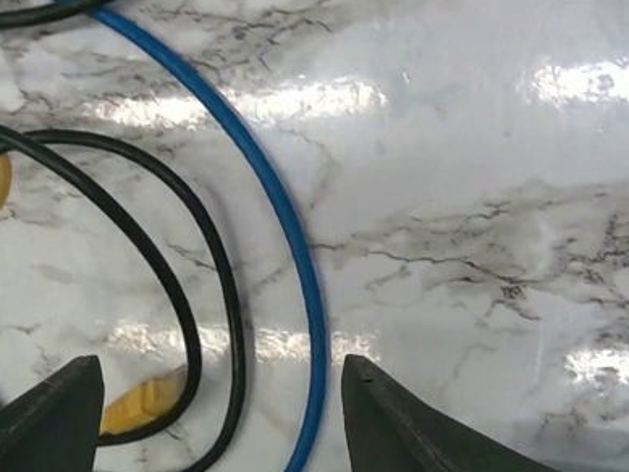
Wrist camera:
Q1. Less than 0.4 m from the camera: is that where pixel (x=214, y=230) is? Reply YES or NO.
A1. YES.

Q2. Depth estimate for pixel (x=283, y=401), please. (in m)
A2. ~0.231 m.

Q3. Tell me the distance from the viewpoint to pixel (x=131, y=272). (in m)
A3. ~0.240 m.

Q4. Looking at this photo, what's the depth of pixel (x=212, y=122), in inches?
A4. ~8.9 in.

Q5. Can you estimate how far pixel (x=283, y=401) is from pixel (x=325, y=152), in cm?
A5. ~9.1 cm.

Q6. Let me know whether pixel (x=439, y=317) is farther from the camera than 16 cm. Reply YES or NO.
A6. YES.

